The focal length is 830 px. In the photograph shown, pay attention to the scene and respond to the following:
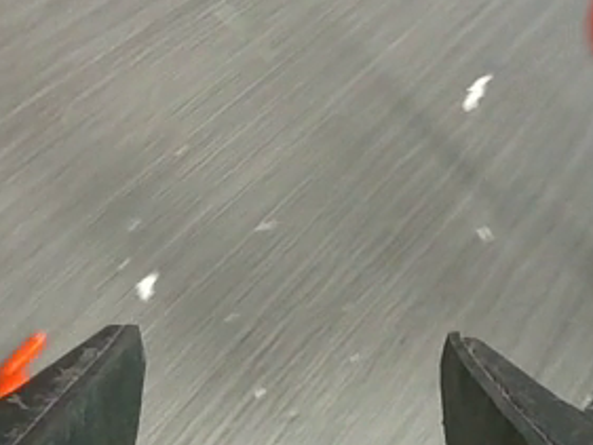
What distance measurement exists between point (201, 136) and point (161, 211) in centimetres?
4.5

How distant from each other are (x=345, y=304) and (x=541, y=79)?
22.0 centimetres

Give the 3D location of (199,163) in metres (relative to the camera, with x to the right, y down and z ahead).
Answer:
(-0.043, -0.026, 0.371)

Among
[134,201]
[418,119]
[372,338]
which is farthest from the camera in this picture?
[418,119]

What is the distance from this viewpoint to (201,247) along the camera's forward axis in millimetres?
353

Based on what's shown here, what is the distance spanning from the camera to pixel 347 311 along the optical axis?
37.2 cm

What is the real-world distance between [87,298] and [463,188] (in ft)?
0.69

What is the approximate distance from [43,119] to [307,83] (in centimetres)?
13.5

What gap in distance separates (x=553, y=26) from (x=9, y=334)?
39.2 centimetres

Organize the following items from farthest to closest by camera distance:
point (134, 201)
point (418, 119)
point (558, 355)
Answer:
point (418, 119) > point (558, 355) > point (134, 201)

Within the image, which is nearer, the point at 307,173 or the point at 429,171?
the point at 307,173

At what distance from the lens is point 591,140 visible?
49.9cm

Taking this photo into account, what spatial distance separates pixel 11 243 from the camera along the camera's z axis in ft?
1.04

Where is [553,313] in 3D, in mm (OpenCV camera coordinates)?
(134, 47, 427)

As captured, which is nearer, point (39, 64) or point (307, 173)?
point (39, 64)

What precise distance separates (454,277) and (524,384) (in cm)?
29.8

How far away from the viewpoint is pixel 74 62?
0.36 m

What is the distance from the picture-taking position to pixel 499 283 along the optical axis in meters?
0.42

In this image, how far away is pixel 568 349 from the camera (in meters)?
0.42

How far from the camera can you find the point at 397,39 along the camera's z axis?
1.518 ft

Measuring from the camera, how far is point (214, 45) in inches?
15.85

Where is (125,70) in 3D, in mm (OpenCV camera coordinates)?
(-77, -68, 374)

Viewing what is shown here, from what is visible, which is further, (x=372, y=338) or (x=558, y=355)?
(x=558, y=355)
